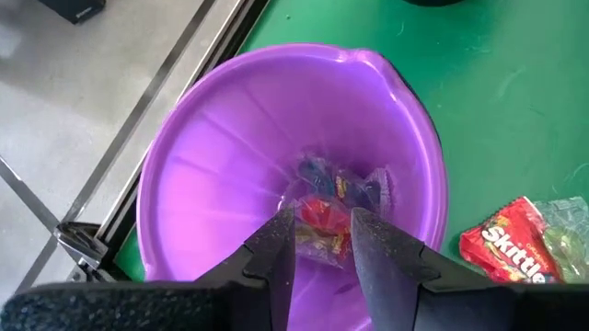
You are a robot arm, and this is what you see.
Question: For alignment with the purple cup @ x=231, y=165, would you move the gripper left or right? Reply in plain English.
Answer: Compared with the jaws, the purple cup @ x=231, y=165 is off to the left.

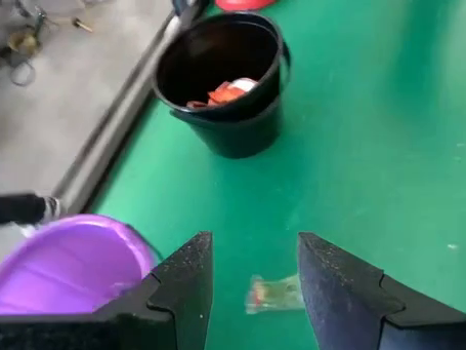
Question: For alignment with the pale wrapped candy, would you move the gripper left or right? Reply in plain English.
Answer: Compared with the jaws, the pale wrapped candy is off to the right.

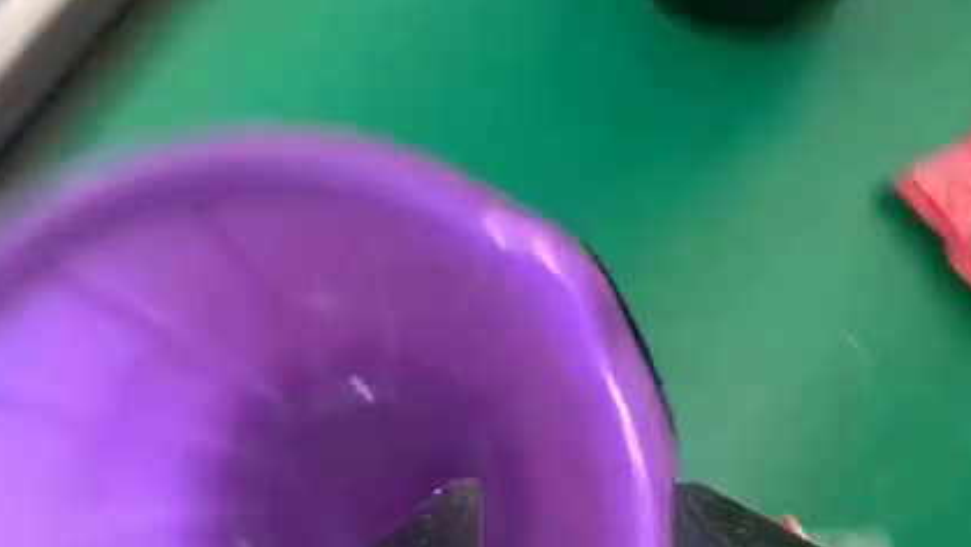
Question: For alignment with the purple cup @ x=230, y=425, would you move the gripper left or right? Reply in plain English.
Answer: Compared with the jaws, the purple cup @ x=230, y=425 is off to the left.

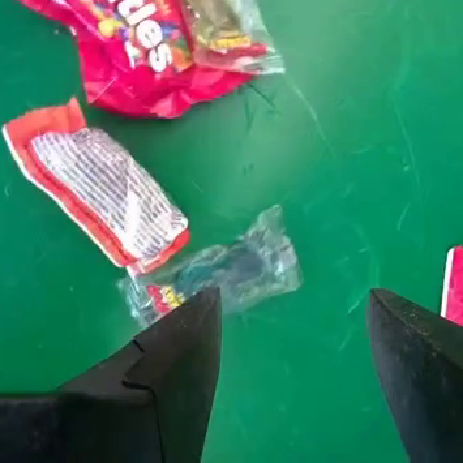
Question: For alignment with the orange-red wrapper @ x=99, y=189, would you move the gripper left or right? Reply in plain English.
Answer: Compared with the jaws, the orange-red wrapper @ x=99, y=189 is off to the left.

